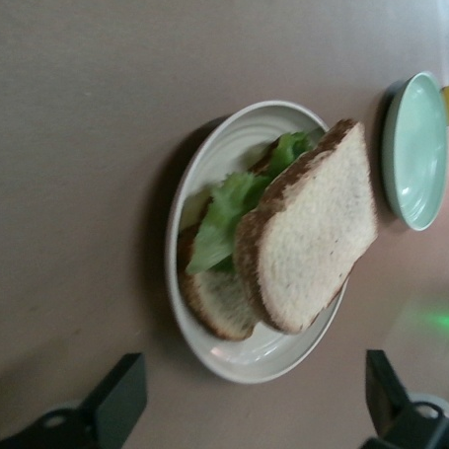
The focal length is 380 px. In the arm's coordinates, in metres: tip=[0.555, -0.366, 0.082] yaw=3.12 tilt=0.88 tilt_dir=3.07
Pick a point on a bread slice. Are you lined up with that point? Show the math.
Bread slice: pixel (313, 224)
Where the gripper would land if lowered vertically: (145, 313)
Offset right in the picture: about 0.084 m
Offset up in the picture: about 0.047 m
Picture right, in the arm's axes = (cos(yaw), sin(yaw)) = (cos(3.12), sin(3.12)) = (-1.000, 0.022)
Picture up, in the arm's axes = (-sin(yaw), cos(yaw)) = (-0.022, -1.000)
Move = offset right * picture right + offset up * picture up = 0.084 * (-1.000, 0.022) + 0.047 * (-0.022, -1.000) = (-0.085, -0.045) m
Goal = tip + move = (0.555, -0.366) + (-0.085, -0.045) = (0.470, -0.411) m
Distance to move = sqrt((-0.085)^2 + (-0.045)^2) = 0.096 m
Lined up (within 0.02 m)? 0.096 >= 0.02, so no
